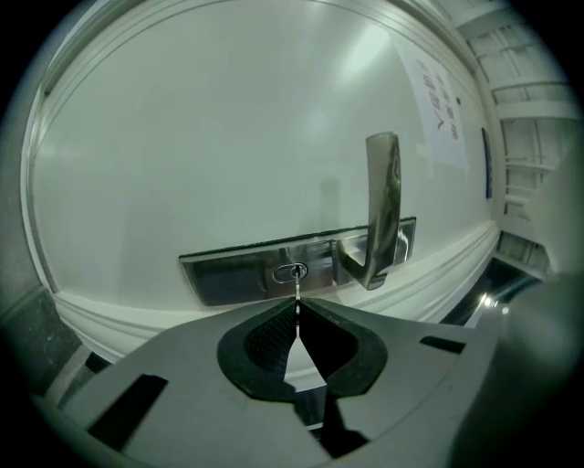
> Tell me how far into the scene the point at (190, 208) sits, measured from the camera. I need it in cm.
12 cm from the camera.
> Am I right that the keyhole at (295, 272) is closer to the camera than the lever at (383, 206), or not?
no
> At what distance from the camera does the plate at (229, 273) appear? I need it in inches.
I'd say 5 in.
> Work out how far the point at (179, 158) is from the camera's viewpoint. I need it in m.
It's 0.10 m away.
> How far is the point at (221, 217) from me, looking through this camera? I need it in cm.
About 13 cm.
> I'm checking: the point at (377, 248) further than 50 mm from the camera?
yes
